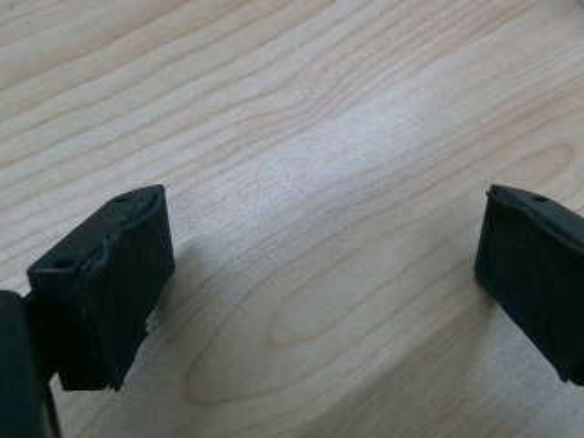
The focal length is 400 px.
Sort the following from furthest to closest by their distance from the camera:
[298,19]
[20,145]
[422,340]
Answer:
[298,19] > [20,145] > [422,340]

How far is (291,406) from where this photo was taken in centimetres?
8.8

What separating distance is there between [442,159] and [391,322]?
0.050m

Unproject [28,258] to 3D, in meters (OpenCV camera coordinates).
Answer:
(-0.067, 0.010, 0.102)

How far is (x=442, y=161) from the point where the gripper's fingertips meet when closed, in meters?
0.037

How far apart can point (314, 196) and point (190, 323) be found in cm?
4.6

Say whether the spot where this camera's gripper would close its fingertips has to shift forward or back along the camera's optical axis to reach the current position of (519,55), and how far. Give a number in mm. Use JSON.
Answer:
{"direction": "forward", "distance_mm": 20}

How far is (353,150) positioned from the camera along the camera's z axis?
11.5cm

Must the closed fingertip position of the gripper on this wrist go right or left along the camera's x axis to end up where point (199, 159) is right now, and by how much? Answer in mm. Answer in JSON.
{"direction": "left", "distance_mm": 38}

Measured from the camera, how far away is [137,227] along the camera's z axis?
0.077 meters

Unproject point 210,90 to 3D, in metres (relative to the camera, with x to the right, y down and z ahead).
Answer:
(-0.025, -0.040, 0.125)

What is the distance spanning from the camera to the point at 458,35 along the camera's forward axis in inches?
5.32

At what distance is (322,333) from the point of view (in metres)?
0.094

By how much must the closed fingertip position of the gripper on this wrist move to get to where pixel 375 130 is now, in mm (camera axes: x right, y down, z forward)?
(13, -29, 7)

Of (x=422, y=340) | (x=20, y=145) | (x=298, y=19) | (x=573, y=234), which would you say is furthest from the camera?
(x=298, y=19)

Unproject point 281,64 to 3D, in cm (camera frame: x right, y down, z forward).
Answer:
(-0.3, -5.0, 12.9)

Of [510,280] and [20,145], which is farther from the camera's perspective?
[20,145]

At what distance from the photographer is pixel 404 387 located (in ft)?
0.292

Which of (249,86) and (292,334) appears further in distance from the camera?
(249,86)

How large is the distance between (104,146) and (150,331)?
0.185ft

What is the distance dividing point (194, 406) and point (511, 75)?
135 millimetres

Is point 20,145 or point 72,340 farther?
point 20,145

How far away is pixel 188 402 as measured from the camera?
8.8 centimetres

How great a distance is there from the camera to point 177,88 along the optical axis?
0.125m

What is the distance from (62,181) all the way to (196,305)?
5.3cm

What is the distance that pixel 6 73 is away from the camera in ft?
0.418
